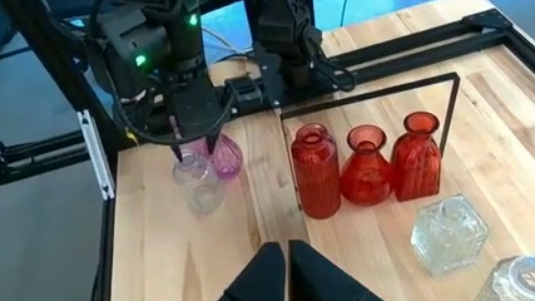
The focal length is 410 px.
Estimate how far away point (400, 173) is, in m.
0.491
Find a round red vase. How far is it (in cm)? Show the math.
Location: (366, 177)
Opposite edges: (345, 165), (390, 165)
Size in the image = 390 - 345 = 45 px
True size ≈ 5.3 cm
Depth = focal length × true size / size in the image = 410 × 5.3 / 45 = 48.3 cm
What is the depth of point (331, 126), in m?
0.685
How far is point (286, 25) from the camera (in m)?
0.613
